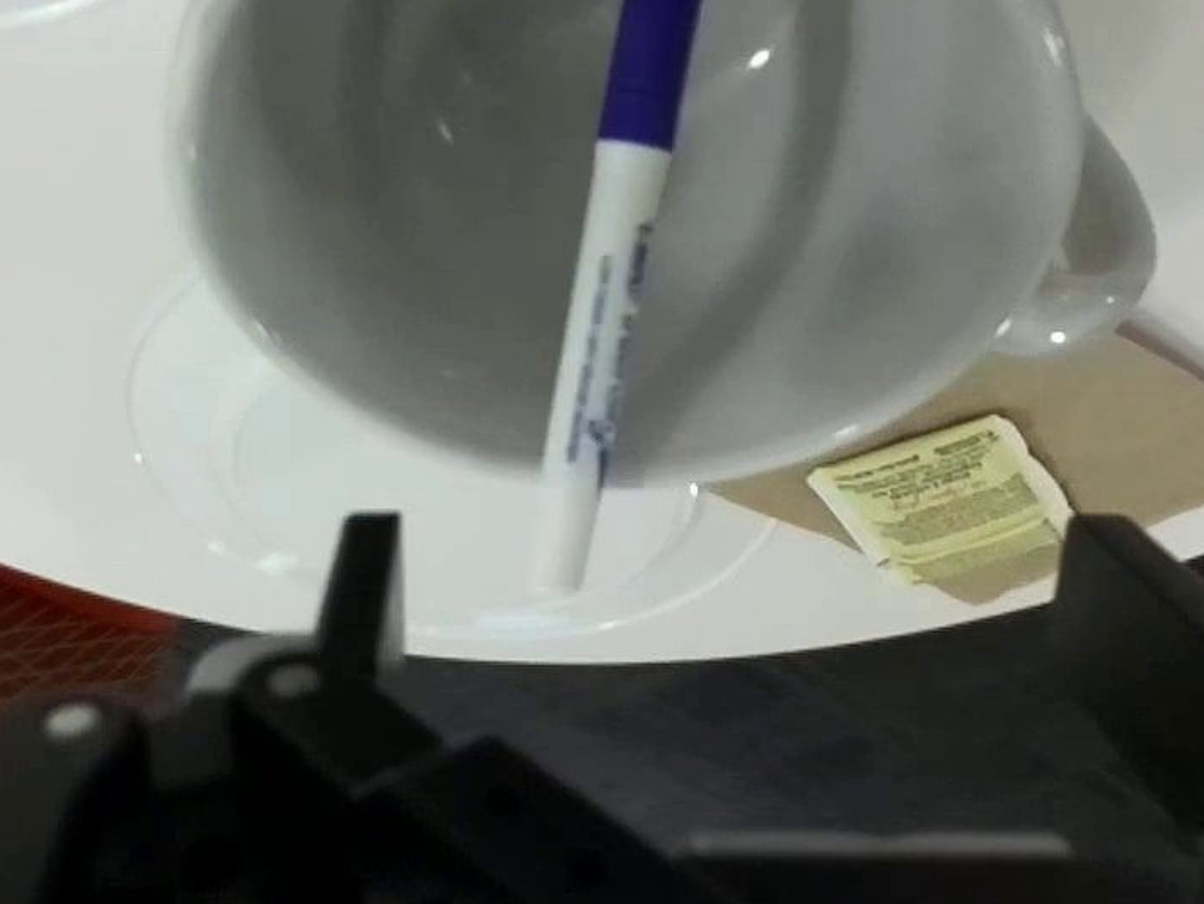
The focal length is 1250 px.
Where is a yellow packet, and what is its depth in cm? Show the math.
Position in the image: (947, 504)
Endpoints: (850, 535), (1050, 472)
Span in the image = √((1050 - 850)² + (535 - 472)²) = 210 px
Real span ≈ 5.6 cm
Distance from the camera = focal length × real span / span in the image = 1250 × 5.6 / 210 = 33.3 cm
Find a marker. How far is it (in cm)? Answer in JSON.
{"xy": [640, 171], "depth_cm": 18.8}
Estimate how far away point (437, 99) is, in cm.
23.6
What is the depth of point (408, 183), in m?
0.231
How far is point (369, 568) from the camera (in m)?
0.141
